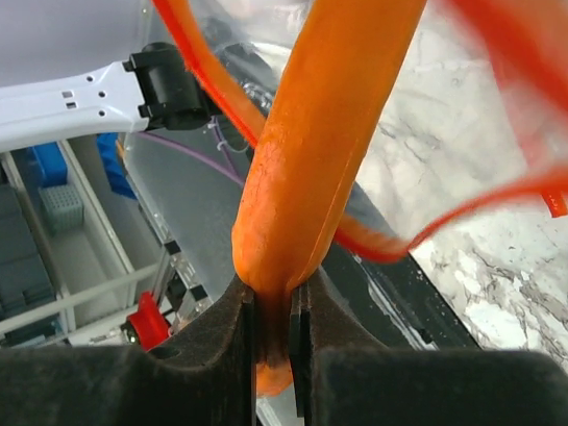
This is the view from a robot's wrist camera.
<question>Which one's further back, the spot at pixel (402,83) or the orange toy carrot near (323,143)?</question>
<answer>the spot at pixel (402,83)</answer>
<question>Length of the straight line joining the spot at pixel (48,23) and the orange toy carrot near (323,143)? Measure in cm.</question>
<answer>about 69.6 cm</answer>
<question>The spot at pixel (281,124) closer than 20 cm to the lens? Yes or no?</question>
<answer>yes</answer>
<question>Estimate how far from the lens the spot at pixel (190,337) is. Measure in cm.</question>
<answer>about 8.0 cm</answer>
